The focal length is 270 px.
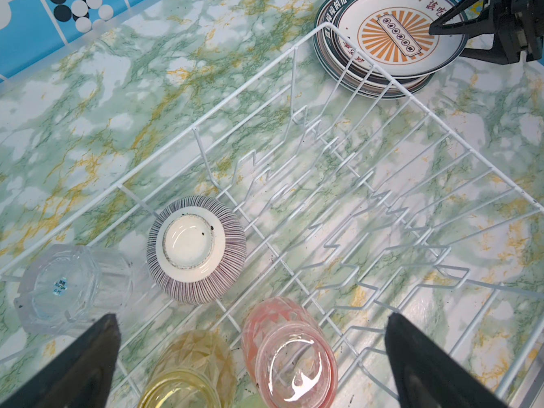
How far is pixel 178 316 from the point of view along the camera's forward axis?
32.8cm

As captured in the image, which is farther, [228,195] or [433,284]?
[433,284]

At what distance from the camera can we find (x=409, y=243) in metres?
0.380

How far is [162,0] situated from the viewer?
420mm

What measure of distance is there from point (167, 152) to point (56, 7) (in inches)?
10.83

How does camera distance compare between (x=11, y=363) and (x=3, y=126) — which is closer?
(x=11, y=363)

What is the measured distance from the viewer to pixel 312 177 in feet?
1.265

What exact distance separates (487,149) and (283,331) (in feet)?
1.342

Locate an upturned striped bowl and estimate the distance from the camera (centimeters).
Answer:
(196,255), 26.2 centimeters

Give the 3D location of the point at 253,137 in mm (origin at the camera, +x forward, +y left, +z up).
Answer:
(388, 27, 92)

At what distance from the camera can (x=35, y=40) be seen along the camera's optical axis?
1.211 ft

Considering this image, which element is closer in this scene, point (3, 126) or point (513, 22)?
point (513, 22)

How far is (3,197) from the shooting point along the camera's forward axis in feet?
1.070

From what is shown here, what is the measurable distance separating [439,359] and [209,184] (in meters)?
0.318

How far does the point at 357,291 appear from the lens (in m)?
0.360

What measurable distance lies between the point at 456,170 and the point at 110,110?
509 millimetres

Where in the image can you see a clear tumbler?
(72, 286)

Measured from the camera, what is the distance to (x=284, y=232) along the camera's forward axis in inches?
14.33

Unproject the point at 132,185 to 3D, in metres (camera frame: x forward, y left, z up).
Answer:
(0.351, 0.187, 0.024)
